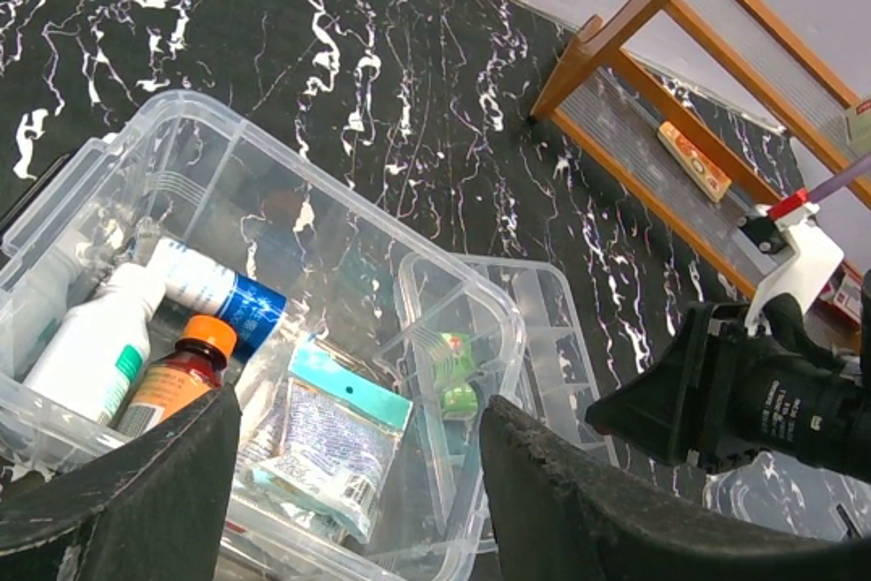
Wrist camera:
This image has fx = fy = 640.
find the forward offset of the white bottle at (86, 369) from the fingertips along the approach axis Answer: 93 millimetres
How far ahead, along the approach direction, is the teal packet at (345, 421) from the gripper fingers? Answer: 102 millimetres
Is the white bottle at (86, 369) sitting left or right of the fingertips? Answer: left
